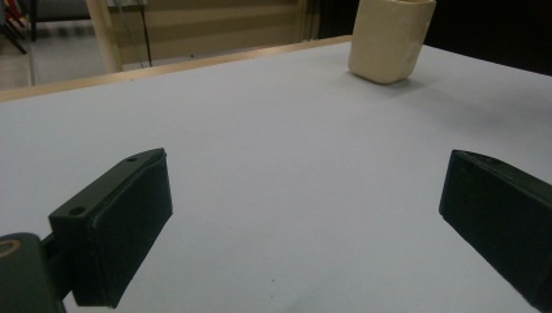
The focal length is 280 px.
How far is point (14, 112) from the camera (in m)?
0.294
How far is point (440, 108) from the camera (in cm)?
36.6
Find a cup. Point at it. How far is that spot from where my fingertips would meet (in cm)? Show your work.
Where the fingertips would meet: at (301, 161), depth ≈ 11.2 cm
Cup: at (391, 39), depth ≈ 37.9 cm
Ahead = object depth - fingertip depth = 37.9 - 11.2 = 26.7 cm
Right of the fingertips ≈ 14.5 cm
Down from the fingertips ≈ -15.9 cm
Total distance = √(ahead² + right² + down²) = √(26.7² + 14.5² + (-15.9)²) = 34.3 cm
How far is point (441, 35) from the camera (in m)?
0.980
